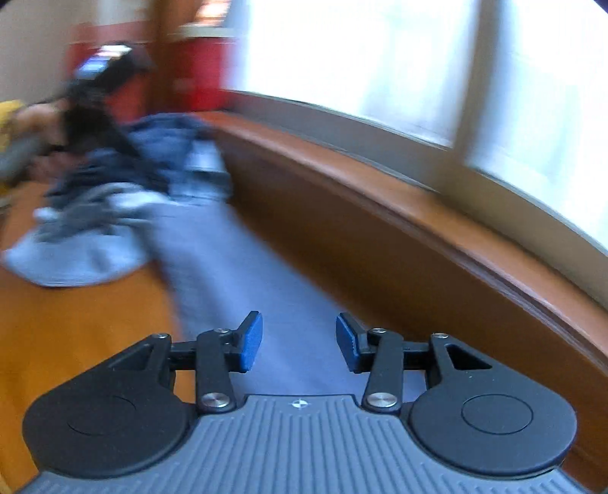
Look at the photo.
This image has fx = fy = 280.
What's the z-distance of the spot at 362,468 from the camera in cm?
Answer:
3.7 centimetres.
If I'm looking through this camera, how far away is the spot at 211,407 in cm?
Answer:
5.2 centimetres.
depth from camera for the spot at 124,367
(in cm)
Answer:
6.6 centimetres.
